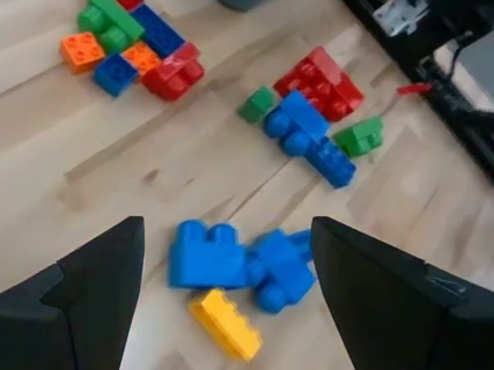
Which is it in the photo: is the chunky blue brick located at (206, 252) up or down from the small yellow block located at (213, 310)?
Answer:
Up
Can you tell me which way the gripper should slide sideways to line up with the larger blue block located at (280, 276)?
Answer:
Right
